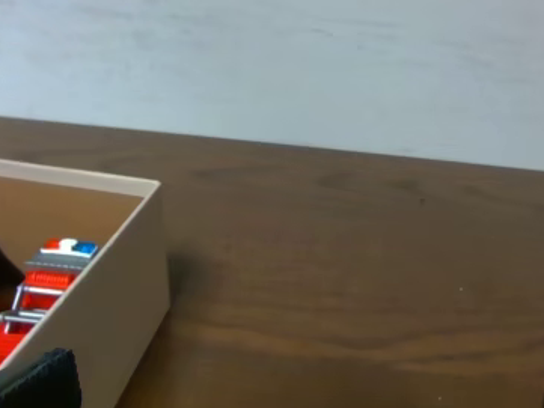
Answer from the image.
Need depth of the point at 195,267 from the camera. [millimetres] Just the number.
394
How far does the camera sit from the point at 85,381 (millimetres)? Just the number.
235
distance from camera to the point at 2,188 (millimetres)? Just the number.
315
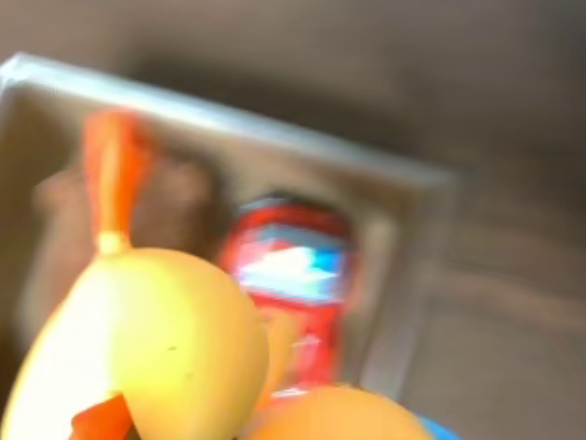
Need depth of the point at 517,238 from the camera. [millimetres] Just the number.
334
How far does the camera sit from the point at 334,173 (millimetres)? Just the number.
255
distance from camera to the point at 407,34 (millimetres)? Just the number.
354
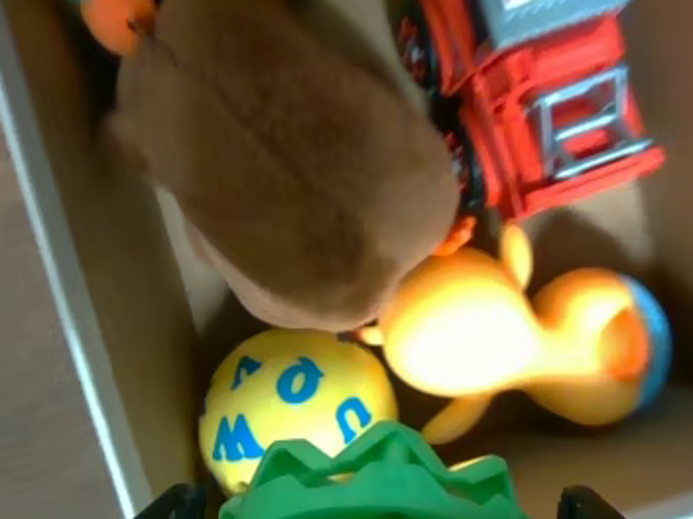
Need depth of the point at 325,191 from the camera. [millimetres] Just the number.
165
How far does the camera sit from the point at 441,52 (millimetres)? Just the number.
208
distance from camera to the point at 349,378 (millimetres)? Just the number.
194
